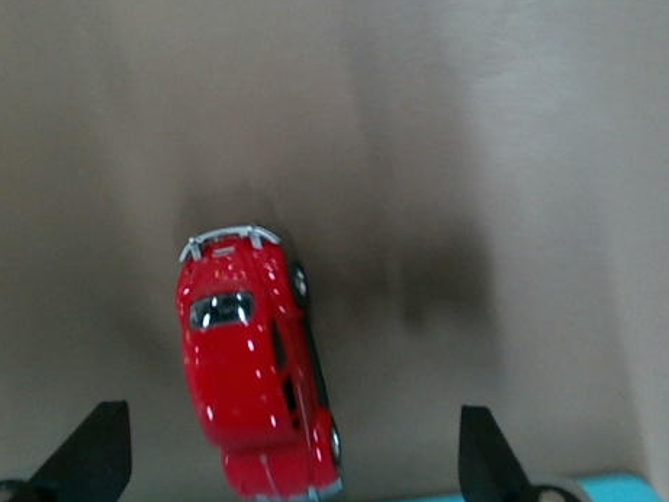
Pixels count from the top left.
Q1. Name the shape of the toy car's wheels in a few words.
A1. Round

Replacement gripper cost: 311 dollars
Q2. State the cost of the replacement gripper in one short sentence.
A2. The replacement gripper costs 311 dollars.

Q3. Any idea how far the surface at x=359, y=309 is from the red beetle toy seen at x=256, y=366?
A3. 56 millimeters

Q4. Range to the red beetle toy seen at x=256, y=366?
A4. 181 millimeters

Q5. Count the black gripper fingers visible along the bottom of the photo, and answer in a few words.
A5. Two gripper fingers

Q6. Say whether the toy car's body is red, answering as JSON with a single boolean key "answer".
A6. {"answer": true}

